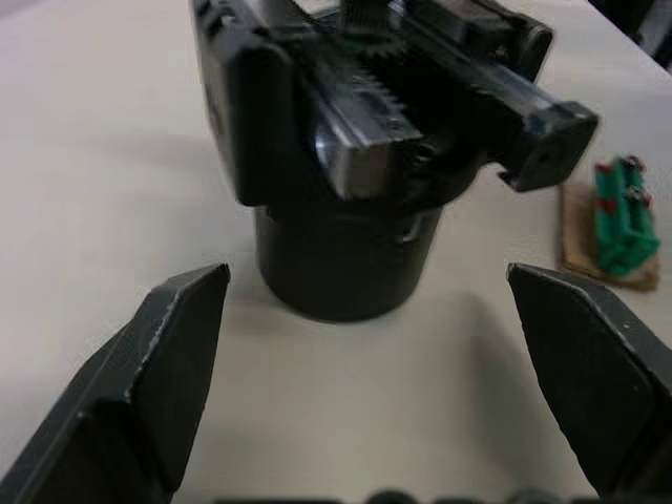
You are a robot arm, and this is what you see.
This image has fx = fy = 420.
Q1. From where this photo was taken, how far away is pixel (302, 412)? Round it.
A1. About 4 inches from the camera.

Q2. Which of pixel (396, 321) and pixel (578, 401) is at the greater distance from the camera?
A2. Probably pixel (396, 321).

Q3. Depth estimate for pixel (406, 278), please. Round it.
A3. About 4 inches.

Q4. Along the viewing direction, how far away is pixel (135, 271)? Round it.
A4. I'd estimate 4 inches.

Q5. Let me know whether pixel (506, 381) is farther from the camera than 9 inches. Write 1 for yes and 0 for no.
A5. 0

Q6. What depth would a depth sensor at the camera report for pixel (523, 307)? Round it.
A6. It's about 4 inches away.

